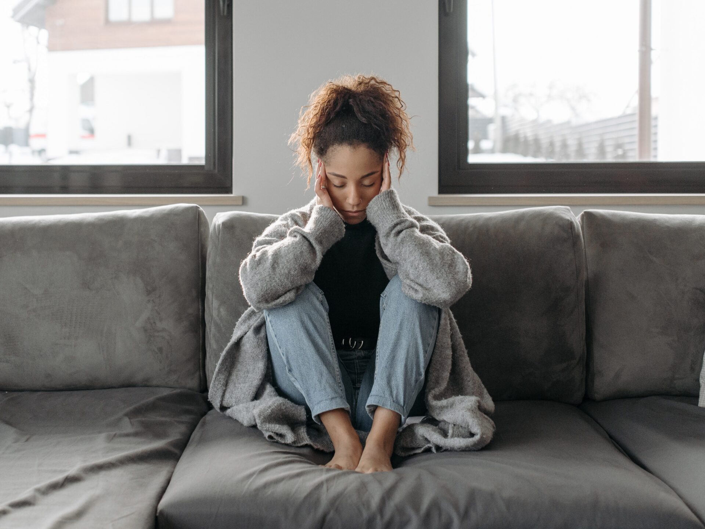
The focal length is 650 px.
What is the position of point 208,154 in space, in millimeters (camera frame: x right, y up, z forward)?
(-490, 371, 2215)

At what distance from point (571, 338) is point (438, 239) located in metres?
0.40

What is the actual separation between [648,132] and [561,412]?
1.27 metres

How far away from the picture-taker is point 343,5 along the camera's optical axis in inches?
80.0

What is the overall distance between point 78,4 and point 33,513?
1.89 m

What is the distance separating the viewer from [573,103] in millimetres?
2253

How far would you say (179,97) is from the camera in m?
2.25

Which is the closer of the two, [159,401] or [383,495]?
[383,495]

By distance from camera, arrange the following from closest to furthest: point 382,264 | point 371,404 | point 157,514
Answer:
point 157,514 → point 371,404 → point 382,264

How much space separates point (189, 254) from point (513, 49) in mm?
1362

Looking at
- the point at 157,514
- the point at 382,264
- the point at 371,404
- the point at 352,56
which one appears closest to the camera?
the point at 157,514

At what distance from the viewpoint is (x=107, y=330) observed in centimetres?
151

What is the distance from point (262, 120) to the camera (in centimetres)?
206

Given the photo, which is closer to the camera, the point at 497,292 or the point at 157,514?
the point at 157,514

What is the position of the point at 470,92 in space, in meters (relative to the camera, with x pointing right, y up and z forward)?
(0.40, 0.58, 2.23)

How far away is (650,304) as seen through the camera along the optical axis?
1498mm

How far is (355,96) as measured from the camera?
4.67 ft

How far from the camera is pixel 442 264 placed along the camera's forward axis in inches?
49.4

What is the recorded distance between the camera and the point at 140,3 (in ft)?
7.38

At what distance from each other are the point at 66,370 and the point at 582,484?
113 centimetres

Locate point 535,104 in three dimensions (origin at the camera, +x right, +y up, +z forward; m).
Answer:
(0.63, 0.55, 2.25)

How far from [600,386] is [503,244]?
0.39 meters

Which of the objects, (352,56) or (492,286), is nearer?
(492,286)
